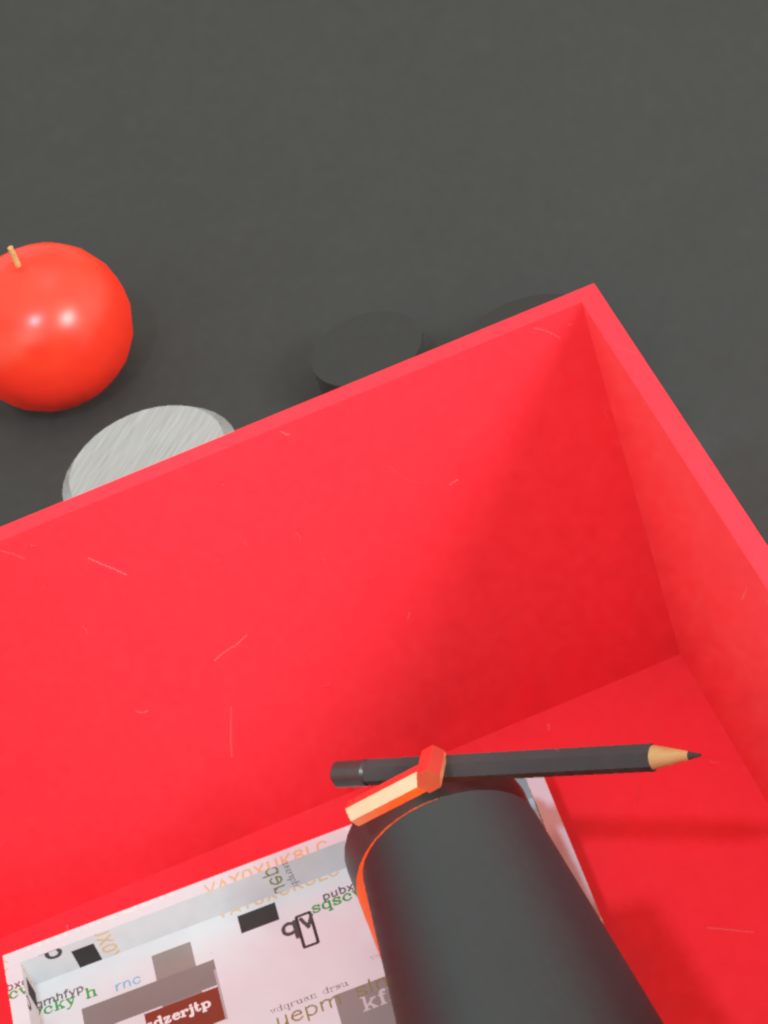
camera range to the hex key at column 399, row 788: 80.2 cm
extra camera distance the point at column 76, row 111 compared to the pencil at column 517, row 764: 54.0 cm
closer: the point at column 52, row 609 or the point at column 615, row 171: The point at column 52, row 609
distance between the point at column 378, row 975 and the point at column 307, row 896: 4.7 cm
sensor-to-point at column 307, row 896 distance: 89.0 cm
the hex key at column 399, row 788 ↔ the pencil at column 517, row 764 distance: 3.8 cm
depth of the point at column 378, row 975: 85.5 cm
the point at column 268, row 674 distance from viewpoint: 87.9 cm
